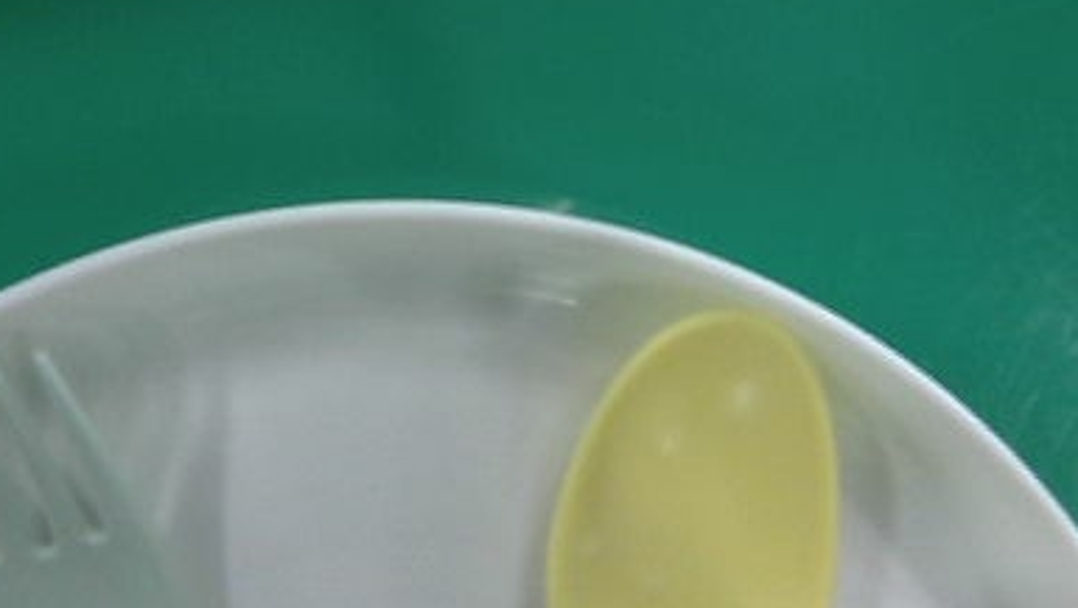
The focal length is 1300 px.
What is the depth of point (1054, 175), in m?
0.168
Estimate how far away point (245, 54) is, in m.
0.158
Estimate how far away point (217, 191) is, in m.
0.159
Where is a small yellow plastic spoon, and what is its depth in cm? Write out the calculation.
Location: (693, 558)
Endpoints: (547, 585), (833, 585)
Span in pixels = 833 - 547 = 286 px
Actual span ≈ 3.4 cm
Distance = focal length × actual span / span in pixels = 1300 × 3.4 / 286 = 15.5 cm
